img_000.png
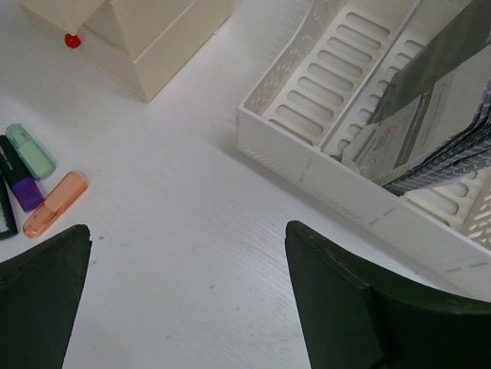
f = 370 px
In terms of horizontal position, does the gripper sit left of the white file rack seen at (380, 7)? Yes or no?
Yes.
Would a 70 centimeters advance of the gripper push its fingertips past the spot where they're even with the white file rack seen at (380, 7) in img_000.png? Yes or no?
Yes.
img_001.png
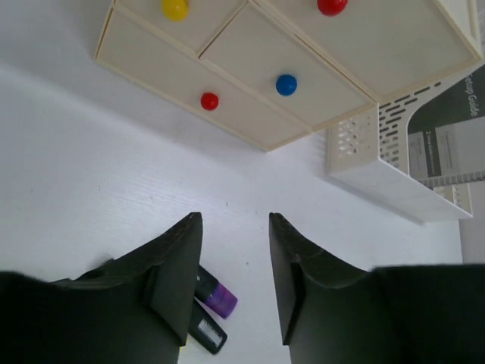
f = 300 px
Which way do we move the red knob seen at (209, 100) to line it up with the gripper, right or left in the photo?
Right.
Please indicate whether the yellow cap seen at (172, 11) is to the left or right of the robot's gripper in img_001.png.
Left.
